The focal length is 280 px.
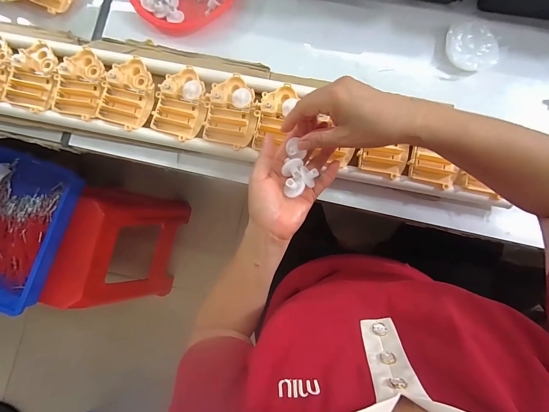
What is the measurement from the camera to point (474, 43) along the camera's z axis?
42.0 centimetres

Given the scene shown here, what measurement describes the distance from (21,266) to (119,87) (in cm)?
63.4

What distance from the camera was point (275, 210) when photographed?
1.038ft

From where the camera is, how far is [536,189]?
0.268 m

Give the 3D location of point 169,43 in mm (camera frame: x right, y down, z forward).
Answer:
(-166, -257, 437)

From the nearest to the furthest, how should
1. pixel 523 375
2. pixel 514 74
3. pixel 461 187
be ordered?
pixel 523 375, pixel 461 187, pixel 514 74

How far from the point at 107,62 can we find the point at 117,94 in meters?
0.054

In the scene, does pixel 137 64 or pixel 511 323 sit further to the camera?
pixel 137 64

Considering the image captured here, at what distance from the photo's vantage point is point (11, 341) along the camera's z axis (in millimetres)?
1281

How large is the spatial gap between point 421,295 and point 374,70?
1.108ft

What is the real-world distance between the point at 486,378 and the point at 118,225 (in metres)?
0.861

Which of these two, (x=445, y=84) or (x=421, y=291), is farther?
(x=445, y=84)

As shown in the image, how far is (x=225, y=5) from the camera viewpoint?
1.422 ft

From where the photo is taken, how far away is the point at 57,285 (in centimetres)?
73.3

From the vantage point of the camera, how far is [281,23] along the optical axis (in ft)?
1.437

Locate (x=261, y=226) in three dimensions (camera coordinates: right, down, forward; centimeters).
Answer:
(-1.5, 2.3, 31.6)

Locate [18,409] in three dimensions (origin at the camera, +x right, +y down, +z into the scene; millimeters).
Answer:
(-1158, 922, 1252)

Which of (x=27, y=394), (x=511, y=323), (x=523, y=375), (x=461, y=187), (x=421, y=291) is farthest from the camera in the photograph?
(x=27, y=394)

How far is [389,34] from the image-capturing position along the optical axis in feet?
1.393

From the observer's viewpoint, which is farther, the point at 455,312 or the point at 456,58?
the point at 456,58

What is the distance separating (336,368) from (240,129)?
0.311m

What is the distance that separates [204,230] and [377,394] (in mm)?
1161

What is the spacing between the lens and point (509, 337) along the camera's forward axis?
21.9 centimetres
